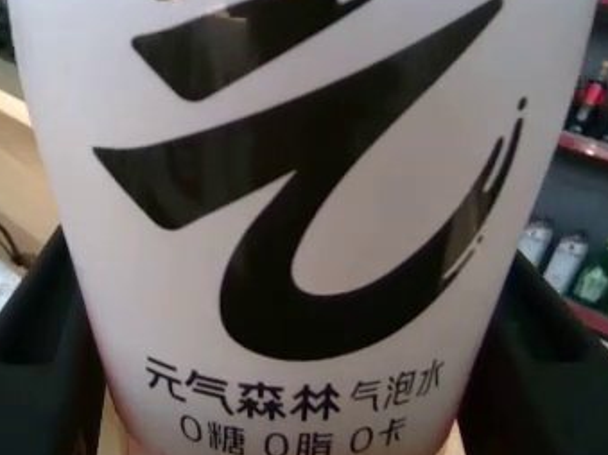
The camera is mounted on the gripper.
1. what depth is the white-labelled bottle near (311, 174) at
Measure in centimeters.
I'd say 5.8 centimeters.
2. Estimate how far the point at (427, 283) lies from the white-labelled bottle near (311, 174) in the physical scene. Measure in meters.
It comes to 0.021 meters.
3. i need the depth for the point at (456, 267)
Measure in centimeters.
Its depth is about 7.0 centimeters.
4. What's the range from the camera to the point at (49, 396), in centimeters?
7.2 centimeters from the camera.
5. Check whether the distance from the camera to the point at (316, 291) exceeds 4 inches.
No.
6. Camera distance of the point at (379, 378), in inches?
It's 3.0 inches away.
